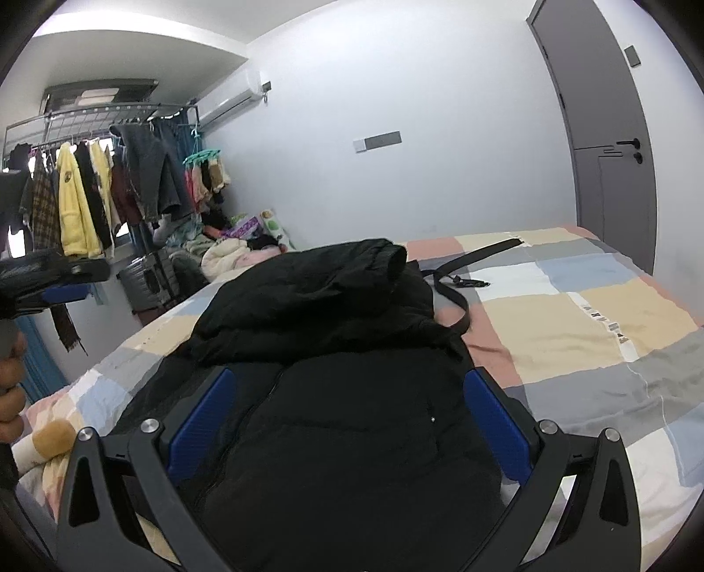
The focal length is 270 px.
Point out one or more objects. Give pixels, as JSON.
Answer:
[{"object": "clothes rail", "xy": [47, 130]}]

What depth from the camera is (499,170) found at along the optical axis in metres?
1.500

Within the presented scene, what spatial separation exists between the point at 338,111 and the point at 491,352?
194.8 centimetres

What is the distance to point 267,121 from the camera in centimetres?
186.0

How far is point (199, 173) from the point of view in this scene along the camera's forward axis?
176.0cm

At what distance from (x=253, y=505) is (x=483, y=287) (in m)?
0.571

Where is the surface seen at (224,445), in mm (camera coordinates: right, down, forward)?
(-138, 171, 242)

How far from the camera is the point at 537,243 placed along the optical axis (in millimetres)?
697

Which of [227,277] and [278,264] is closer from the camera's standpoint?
[278,264]

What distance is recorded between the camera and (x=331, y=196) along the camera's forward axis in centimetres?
198.3

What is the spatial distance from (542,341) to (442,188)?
1.615m

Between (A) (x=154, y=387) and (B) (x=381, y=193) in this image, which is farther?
(B) (x=381, y=193)

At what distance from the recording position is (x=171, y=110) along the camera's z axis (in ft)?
5.462

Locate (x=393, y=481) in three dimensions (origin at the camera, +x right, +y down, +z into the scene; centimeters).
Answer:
(3.6, 15.2, 17.6)

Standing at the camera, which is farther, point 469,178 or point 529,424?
point 469,178

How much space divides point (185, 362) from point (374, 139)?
5.907ft

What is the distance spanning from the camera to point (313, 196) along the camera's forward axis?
6.649 ft

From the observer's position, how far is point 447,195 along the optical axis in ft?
5.610
